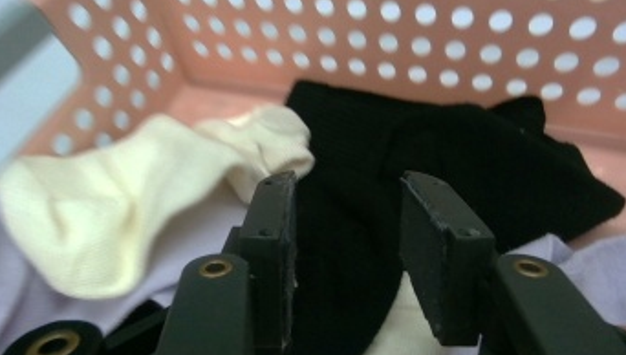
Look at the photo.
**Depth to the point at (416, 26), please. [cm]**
17.3

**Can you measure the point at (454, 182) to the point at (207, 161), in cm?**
10.1

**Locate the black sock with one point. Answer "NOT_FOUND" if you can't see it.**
(442, 149)

